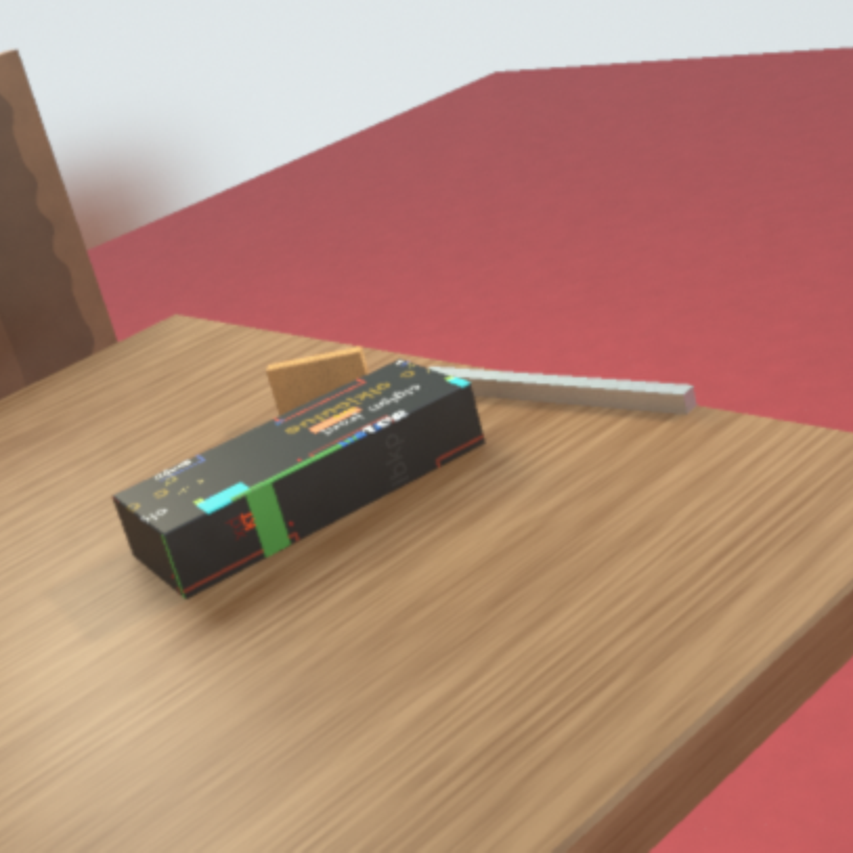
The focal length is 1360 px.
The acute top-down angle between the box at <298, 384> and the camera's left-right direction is 4 degrees.
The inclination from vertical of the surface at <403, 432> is 0 degrees.
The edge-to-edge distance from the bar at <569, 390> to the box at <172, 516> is 29 millimetres.
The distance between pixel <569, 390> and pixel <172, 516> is 221 millimetres.
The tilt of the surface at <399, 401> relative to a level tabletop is 0 degrees.
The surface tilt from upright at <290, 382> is 0 degrees.
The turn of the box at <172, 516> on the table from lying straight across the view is 34 degrees.
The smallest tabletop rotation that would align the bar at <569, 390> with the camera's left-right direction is 38 degrees.
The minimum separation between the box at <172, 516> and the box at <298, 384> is 42 millimetres.
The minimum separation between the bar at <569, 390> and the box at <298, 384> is 30 millimetres.
